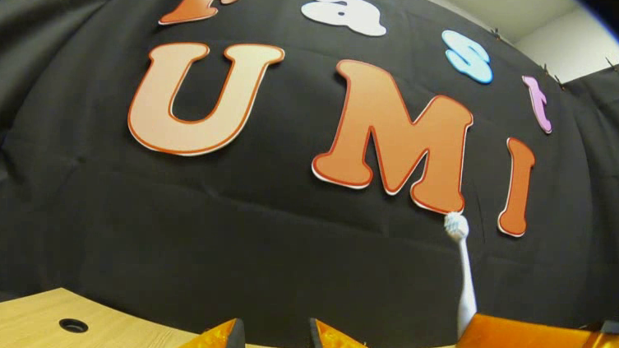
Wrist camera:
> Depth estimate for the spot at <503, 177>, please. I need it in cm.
Roughly 62 cm.
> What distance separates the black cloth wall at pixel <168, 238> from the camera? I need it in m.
The depth is 0.45 m.
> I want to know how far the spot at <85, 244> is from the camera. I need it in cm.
Its depth is about 41 cm.
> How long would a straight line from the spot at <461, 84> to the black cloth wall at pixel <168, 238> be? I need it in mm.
I get 869 mm.
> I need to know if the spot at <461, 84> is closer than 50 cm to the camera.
no
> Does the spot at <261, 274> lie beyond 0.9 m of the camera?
no
